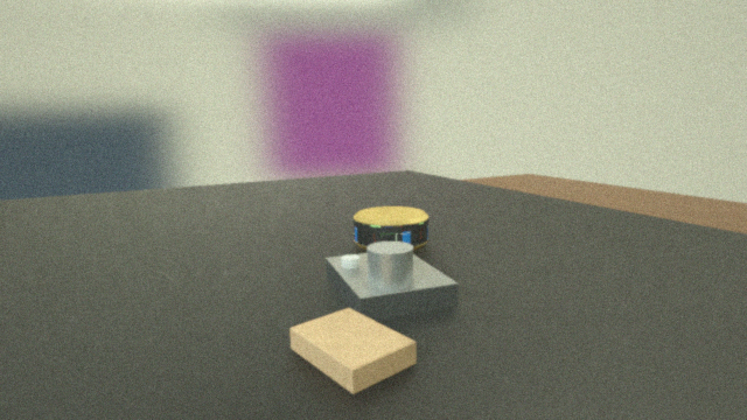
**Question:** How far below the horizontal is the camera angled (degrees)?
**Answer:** 11

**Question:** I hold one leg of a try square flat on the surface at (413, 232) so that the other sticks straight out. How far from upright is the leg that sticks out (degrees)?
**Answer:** 90

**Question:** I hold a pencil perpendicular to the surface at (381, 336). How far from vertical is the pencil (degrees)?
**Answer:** 0

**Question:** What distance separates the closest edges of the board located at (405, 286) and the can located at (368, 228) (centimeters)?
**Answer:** 5

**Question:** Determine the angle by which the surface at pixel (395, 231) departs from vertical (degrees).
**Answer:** 0

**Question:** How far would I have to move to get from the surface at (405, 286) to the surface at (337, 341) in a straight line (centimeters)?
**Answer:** 9

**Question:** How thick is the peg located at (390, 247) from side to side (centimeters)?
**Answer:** 3

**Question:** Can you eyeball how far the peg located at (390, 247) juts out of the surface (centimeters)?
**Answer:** 3

